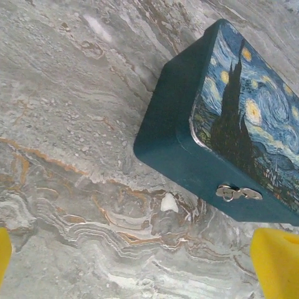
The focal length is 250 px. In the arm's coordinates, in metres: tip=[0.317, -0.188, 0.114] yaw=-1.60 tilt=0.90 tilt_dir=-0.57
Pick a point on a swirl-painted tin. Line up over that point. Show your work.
Swirl-painted tin: pixel (235, 124)
Spot straight below the gripper: (54, 232)
Error right in the picture: about 0.110 m
Error up in the picture: about 0.079 m
Picture right, in the arm's axes = (cos(yaw), sin(yaw)) = (cos(-1.60), sin(-1.60)) = (-0.029, -1.000)
Picture up, in the arm's axes = (-sin(yaw), cos(yaw)) = (1.000, -0.029)
Move = error right * picture right + error up * picture up = 0.110 * (-0.029, -1.000) + 0.079 * (1.000, -0.029) = (0.076, -0.112) m
Goal = tip + move = (0.317, -0.188) + (0.076, -0.112) = (0.393, -0.300) m
Length of the move = sqrt(0.076^2 + (-0.112)^2) = 0.135 m
Lined up already (within 0.02 m)? 0.135 >= 0.02, so no
